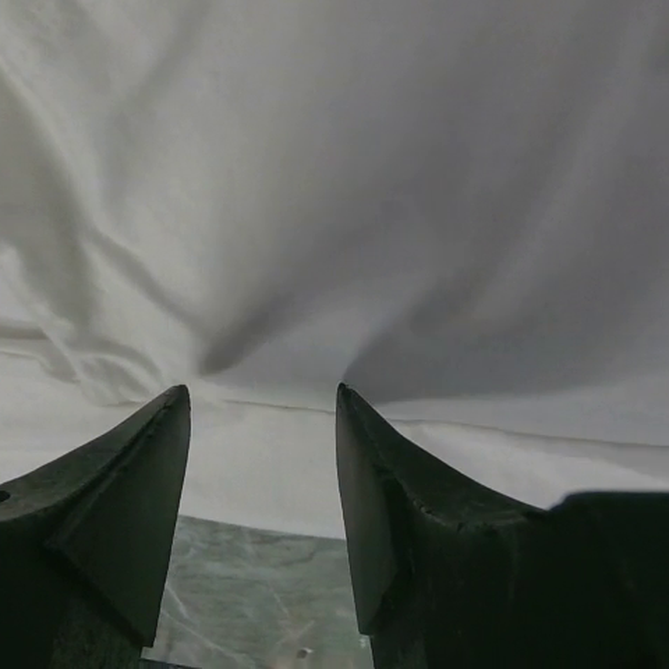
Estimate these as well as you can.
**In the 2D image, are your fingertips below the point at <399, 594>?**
No.

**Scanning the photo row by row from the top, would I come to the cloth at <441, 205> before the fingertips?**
Yes.

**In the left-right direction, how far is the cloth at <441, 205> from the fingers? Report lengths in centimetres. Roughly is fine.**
Around 4 centimetres right.

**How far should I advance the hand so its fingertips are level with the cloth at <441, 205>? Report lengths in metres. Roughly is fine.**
About 0.01 metres, forward only.

